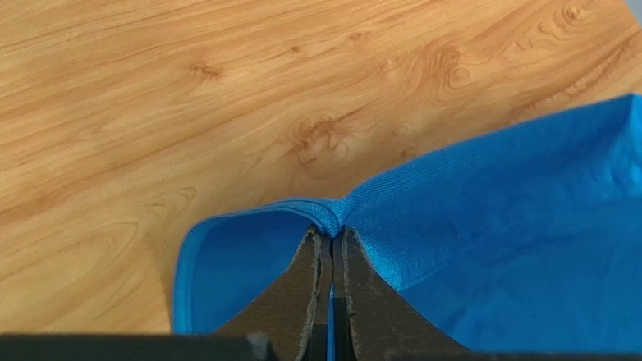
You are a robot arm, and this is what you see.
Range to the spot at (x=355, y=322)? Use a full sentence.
The camera is separated from the spot at (x=355, y=322) by 8.4 centimeters.
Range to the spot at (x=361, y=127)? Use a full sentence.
The camera is separated from the spot at (x=361, y=127) by 31.4 centimeters.
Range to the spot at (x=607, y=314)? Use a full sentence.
The camera is separated from the spot at (x=607, y=314) by 34.3 centimeters.
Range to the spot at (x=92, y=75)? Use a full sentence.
The camera is separated from the spot at (x=92, y=75) by 26.0 centimeters.
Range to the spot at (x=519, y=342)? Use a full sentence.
The camera is separated from the spot at (x=519, y=342) by 31.0 centimeters.
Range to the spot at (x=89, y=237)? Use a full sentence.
The camera is separated from the spot at (x=89, y=237) by 23.7 centimeters.
